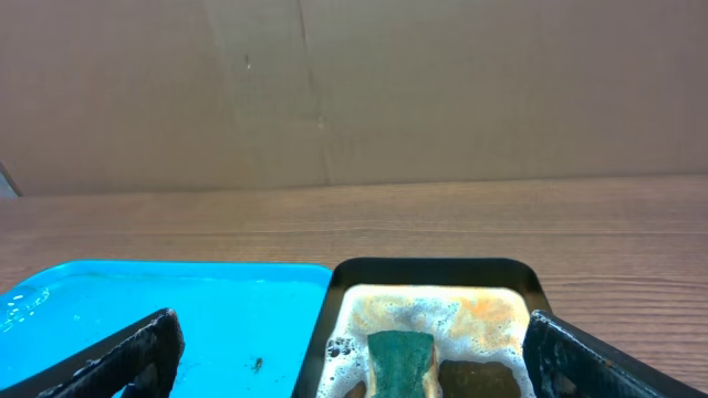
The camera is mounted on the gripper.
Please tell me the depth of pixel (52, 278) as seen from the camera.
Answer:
From the lens, pixel (52, 278) is about 0.467 m away.
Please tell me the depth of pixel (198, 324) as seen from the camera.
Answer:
From the lens, pixel (198, 324) is about 0.365 m away.
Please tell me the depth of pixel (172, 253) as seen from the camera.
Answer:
From the lens, pixel (172, 253) is about 0.509 m away.
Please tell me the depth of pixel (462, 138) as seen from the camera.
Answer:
From the lens, pixel (462, 138) is about 0.581 m away.
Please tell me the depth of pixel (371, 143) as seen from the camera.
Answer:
From the lens, pixel (371, 143) is about 0.611 m away.
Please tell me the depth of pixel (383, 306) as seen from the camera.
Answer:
From the lens, pixel (383, 306) is about 0.349 m away.
